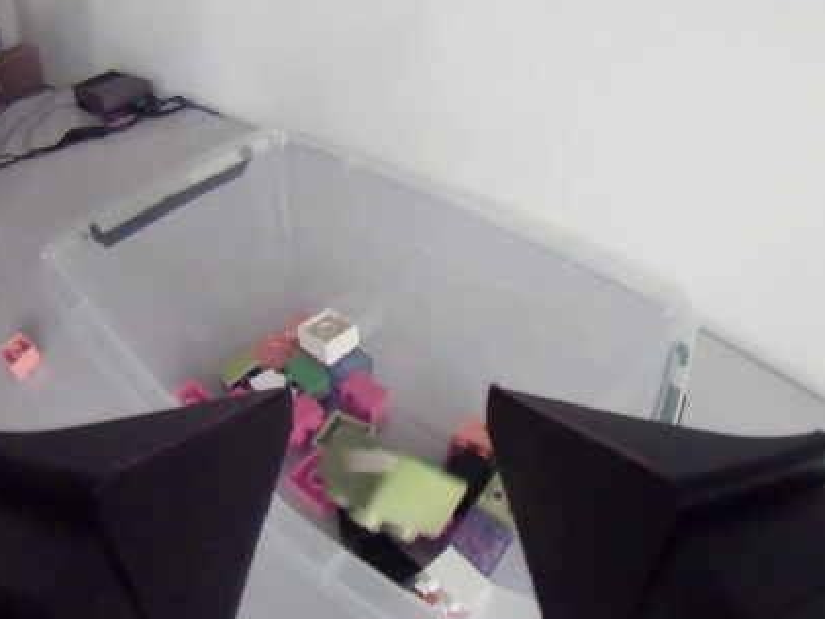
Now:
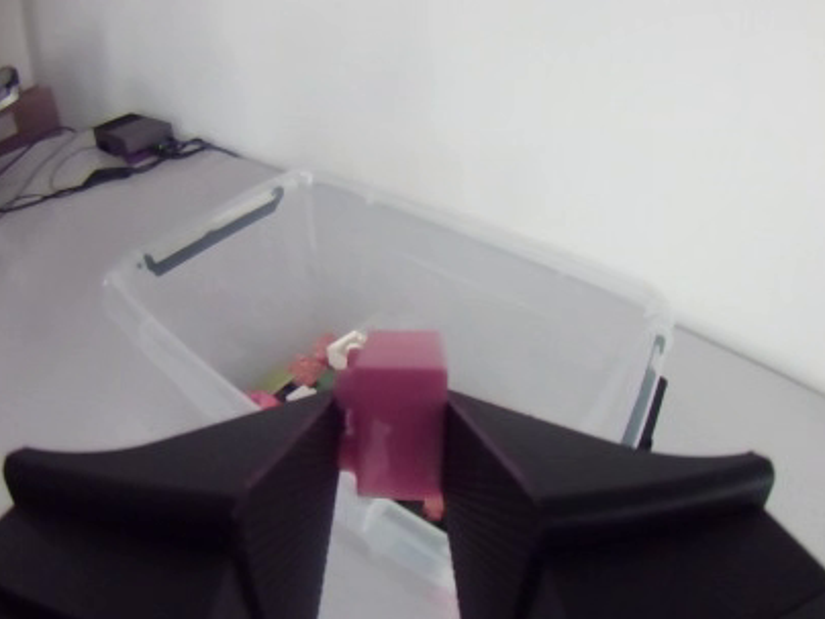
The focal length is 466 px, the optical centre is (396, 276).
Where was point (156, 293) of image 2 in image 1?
[103, 266]
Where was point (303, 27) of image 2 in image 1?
out of view
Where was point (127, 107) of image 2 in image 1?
[110, 64]
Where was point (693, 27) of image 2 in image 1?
[717, 0]
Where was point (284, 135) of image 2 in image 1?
[268, 95]
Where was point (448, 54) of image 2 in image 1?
[446, 11]
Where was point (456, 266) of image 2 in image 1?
[448, 244]
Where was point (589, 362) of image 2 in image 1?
[595, 362]
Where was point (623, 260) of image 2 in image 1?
[625, 243]
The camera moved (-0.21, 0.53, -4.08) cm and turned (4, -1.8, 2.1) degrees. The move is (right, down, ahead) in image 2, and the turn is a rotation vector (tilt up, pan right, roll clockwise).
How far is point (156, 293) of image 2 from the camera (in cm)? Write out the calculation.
Match in image 1: (103, 266)
Lens distortion: too large to triangulate
Depth ≈ 27.1 cm
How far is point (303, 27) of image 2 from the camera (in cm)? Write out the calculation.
Match in image 1: out of view, so can't triangulate
Depth ≈ 60.1 cm
